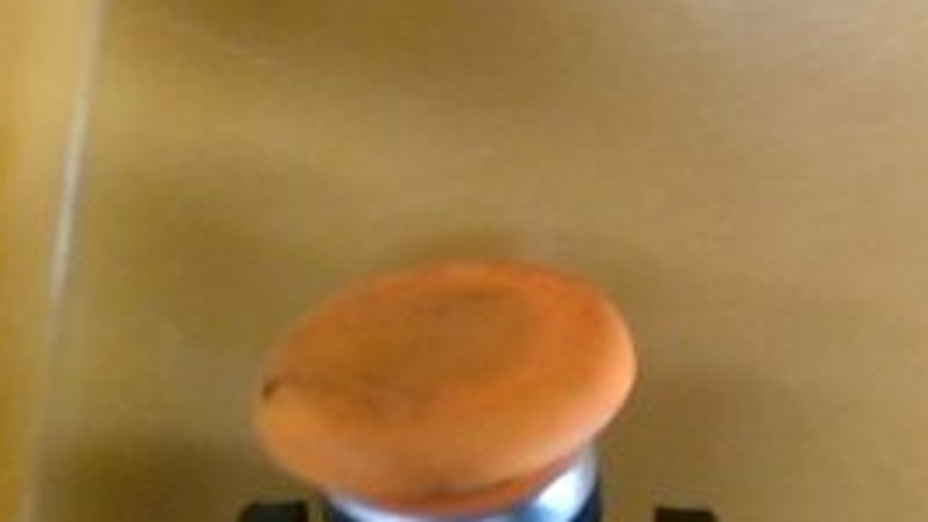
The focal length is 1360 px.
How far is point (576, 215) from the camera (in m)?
0.176
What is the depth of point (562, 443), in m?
0.131
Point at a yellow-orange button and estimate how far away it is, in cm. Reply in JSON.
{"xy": [432, 390], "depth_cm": 13.4}
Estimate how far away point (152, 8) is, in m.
0.165
